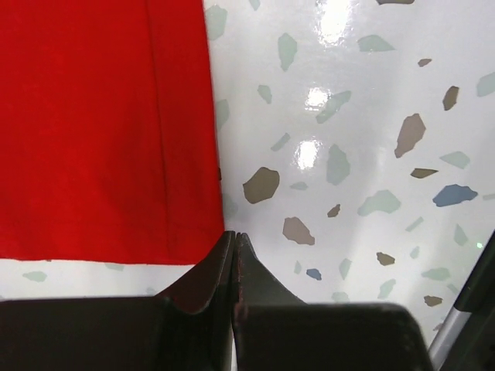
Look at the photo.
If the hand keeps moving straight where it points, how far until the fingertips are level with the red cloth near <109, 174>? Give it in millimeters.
23

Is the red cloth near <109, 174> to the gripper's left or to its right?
left

